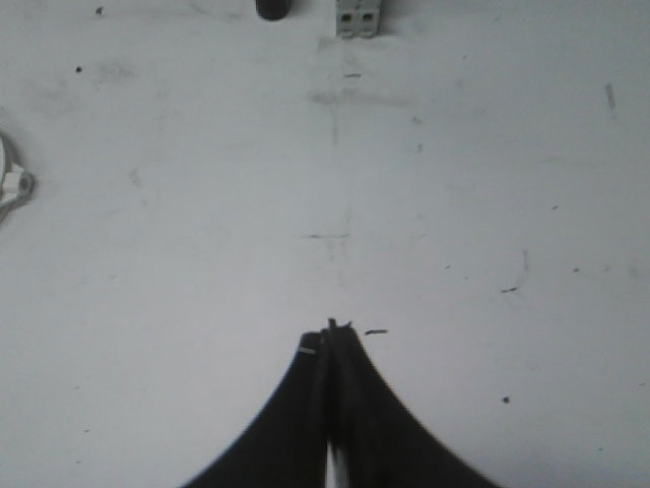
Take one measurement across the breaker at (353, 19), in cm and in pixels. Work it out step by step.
Physical size ≈ 3.5 cm
Edge pixels: (336, 19), (379, 19)
Apparent size = 379 - 336 = 43 px
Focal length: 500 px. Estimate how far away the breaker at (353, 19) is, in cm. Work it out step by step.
Depth = focal length * physical size / apparent size = 500 * 3.5 / 43 = 40.7 cm
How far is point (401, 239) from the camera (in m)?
0.365
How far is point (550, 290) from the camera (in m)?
0.348
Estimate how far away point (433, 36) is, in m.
0.435
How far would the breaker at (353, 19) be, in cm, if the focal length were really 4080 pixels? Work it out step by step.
Depth = focal length * physical size / apparent size = 4080 * 3.5 / 43 = 332.1 cm
